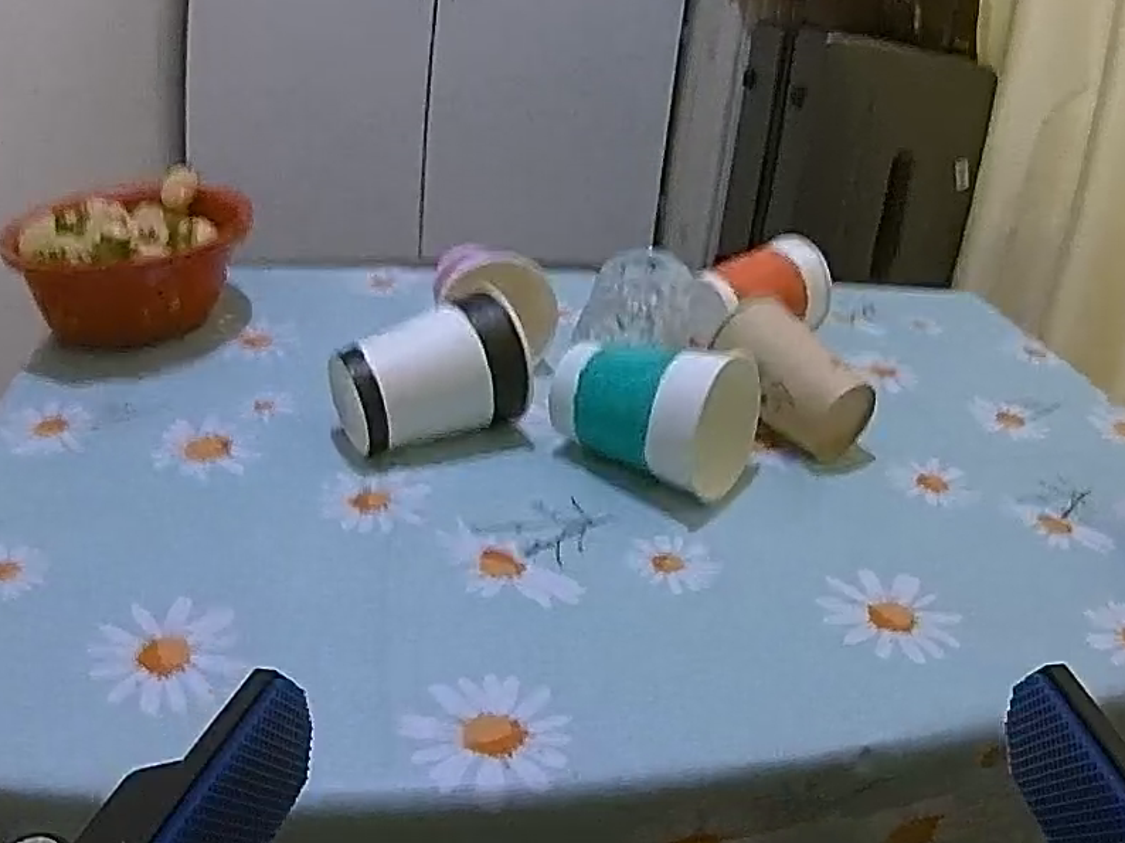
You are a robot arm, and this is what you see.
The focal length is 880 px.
Prompt: If a zoomed-in crop is centered on the teal-sleeved cup at (656,411) and I want it on the black-banded white cup at (451,366) instead, which way do I slide the crop, left or right?
Response: left

Prompt: If the black-banded white cup at (451,366) and the brown cup at (813,398) got mixed up and traded places, where would the brown cup at (813,398) sit relative to the black-banded white cup at (451,366) afterward, left or right?
Response: left

Prompt: After spinning the image half a turn, is the brown cup at (813,398) on the left-hand side?
Response: yes

